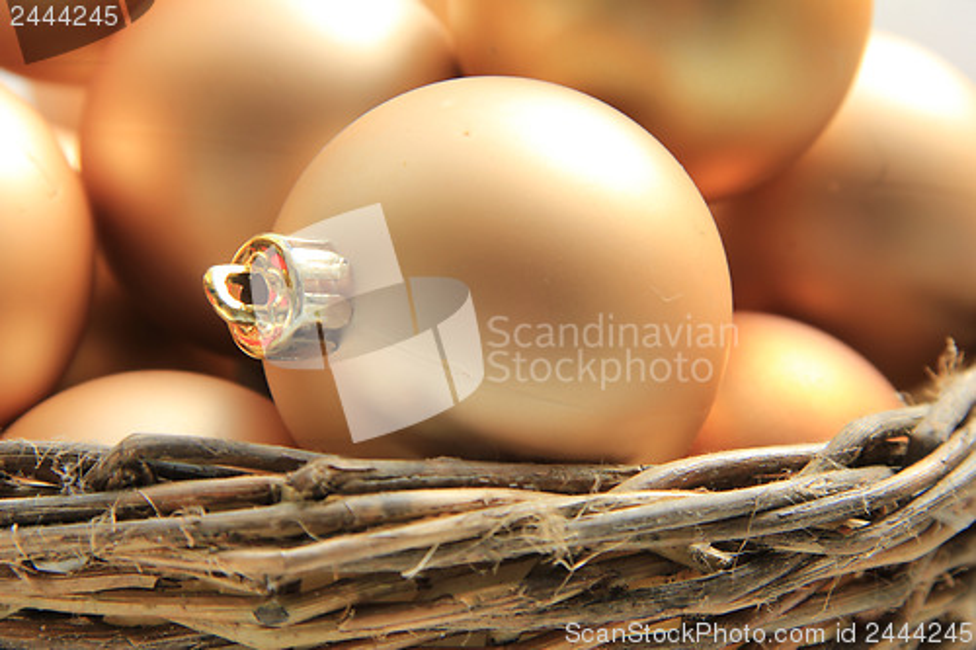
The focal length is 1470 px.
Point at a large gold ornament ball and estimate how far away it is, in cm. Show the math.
Location: (531, 272)
Edge pixels: (348, 127), (707, 405)
Size in pixels = √((707 − 348)² + (405 − 127)²) = 454 px
Actual size ≈ 5.9 cm
Distance from the camera = focal length × actual size ÷ size in pixels = 1470 × 5.9 ÷ 454 = 19.1 cm
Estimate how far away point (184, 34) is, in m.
0.230
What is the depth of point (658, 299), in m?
0.193
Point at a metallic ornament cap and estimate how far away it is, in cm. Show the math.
Location: (282, 297)
Edge pixels: (203, 287), (350, 305)
Size in pixels = √((350 − 203)² + (305 − 287)²) = 148 px
Actual size ≈ 1.9 cm
Distance from the camera = focal length × actual size ÷ size in pixels = 1470 × 1.9 ÷ 148 = 18.9 cm
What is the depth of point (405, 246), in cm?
18.9
